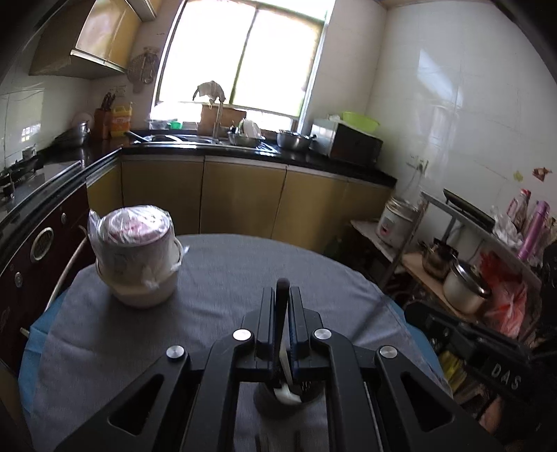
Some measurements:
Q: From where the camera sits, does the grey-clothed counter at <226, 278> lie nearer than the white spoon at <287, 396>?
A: No.
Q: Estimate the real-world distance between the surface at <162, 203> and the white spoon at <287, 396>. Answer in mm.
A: About 1019 mm.
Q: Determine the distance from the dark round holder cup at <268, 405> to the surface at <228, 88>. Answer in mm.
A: About 1689 mm.
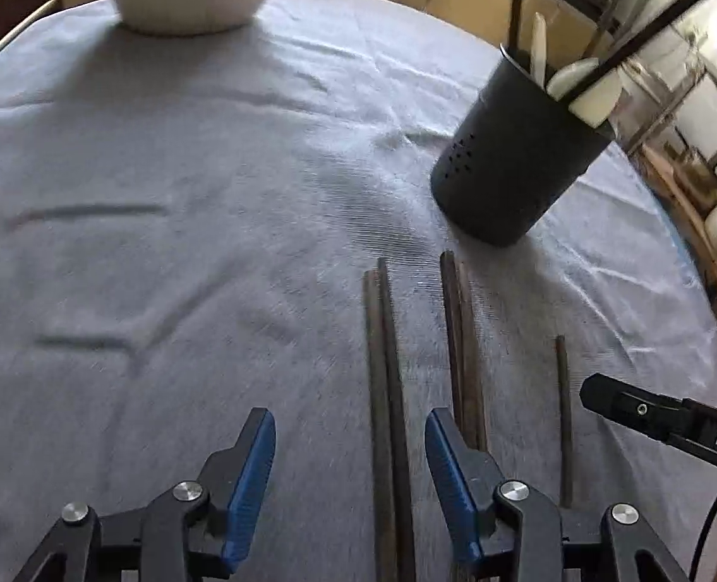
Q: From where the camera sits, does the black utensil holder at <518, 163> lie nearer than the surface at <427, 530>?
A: No.
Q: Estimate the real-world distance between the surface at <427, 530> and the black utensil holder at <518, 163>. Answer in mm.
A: About 177 mm.
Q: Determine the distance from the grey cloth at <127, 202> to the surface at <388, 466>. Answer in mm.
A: About 171 mm.
